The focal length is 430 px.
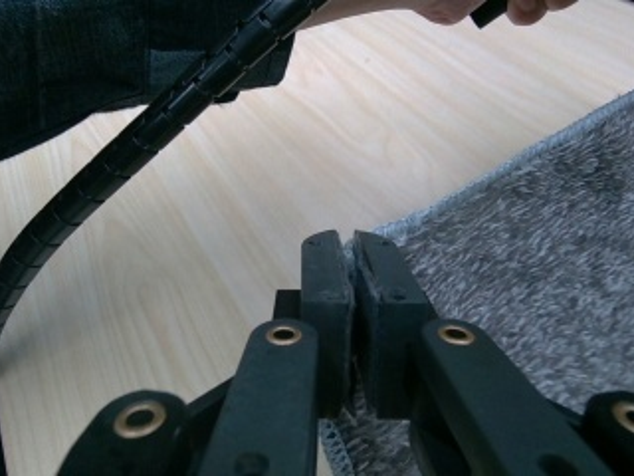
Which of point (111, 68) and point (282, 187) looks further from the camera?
point (282, 187)

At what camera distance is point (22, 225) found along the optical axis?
239 millimetres

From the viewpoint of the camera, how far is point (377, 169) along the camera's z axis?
0.896 ft

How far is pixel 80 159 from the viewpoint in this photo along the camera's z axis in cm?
27.5

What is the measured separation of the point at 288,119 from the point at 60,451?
23.2 centimetres

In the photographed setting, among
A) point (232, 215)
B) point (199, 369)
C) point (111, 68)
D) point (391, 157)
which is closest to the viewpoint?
point (111, 68)

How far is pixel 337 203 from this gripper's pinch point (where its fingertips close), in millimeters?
144

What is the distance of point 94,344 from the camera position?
19.5 centimetres

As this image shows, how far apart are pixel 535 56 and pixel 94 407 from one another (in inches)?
15.98

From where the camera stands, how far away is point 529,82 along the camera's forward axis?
342 mm

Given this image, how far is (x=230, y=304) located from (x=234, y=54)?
0.12 metres

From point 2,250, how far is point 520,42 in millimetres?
424

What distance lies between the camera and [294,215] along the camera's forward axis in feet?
0.81

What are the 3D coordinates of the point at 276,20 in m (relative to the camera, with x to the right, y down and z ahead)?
(-0.011, -0.059, 0.117)

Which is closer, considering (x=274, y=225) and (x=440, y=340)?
(x=440, y=340)

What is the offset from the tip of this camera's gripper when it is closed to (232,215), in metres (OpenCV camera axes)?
(-0.055, -0.020, 0.134)

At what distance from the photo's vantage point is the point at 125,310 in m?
0.21

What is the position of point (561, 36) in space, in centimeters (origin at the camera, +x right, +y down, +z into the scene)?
(22.2, -18.3, 39.2)

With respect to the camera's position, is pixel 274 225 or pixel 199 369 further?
pixel 274 225

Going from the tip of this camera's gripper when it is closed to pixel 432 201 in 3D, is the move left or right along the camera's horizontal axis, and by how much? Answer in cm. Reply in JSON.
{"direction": "right", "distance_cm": 6.2}

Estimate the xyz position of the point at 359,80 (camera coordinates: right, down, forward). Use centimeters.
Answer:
(3.3, -12.4, 34.0)

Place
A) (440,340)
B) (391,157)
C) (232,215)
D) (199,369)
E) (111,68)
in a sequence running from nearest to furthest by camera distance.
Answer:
(440,340) < (111,68) < (199,369) < (232,215) < (391,157)

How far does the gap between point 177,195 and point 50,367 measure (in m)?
0.11

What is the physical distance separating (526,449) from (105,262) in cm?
22.2

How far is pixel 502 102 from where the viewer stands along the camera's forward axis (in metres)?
0.32

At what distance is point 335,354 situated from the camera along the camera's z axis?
79 mm

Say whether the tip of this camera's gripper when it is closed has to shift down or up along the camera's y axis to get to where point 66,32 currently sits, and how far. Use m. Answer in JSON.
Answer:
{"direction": "up", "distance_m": 0.077}
